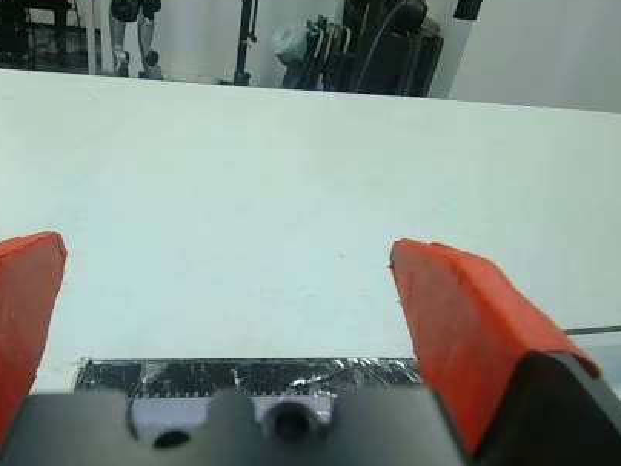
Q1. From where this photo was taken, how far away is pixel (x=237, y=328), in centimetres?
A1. 20.2 cm.

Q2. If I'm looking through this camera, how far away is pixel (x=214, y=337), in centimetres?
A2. 19.3 cm.

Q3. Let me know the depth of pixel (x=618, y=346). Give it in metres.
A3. 0.195 m.

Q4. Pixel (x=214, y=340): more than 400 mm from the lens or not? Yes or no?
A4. No.

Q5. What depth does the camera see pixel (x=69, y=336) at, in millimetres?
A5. 174 mm.

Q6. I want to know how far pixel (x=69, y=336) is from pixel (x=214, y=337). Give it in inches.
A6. 2.4 in.

